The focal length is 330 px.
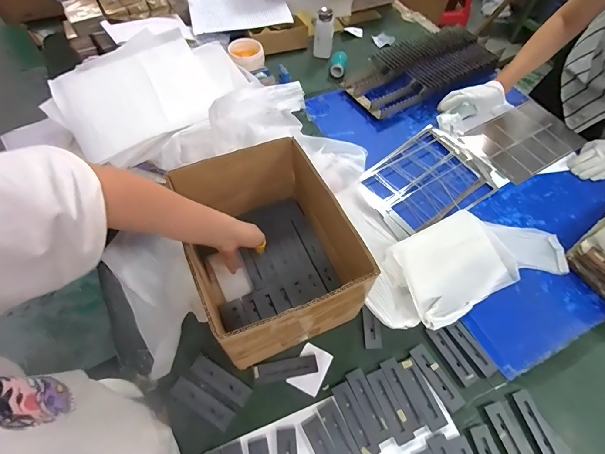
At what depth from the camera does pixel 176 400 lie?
1.748 feet

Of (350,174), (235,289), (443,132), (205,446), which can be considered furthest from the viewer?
(443,132)

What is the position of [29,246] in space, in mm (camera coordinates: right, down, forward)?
(-208, 15, 253)

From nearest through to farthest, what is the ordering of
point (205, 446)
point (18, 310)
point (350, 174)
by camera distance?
point (205, 446), point (350, 174), point (18, 310)

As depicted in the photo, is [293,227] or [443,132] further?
[443,132]

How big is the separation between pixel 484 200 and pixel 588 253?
8.40 inches

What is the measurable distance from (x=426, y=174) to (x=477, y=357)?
403 millimetres

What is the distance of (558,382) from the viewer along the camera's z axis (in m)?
0.560

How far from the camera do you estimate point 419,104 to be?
915 mm

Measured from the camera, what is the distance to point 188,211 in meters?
0.429

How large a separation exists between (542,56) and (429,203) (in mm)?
514

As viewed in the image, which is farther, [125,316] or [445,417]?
[125,316]

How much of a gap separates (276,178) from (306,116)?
1.038 feet

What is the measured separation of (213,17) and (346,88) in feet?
1.472

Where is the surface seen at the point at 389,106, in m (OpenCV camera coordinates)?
(0.227, -0.316, 0.866)

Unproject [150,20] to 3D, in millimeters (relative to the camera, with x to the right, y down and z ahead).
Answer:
(-438, -592, 957)

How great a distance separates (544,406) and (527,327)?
132mm

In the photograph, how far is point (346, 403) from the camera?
0.537 meters

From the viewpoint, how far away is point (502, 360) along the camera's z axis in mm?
576

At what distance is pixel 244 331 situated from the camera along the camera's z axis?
0.402m

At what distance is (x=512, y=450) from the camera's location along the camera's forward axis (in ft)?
1.654

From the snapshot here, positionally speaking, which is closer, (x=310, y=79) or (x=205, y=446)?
(x=205, y=446)

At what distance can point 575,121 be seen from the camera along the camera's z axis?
97.2cm
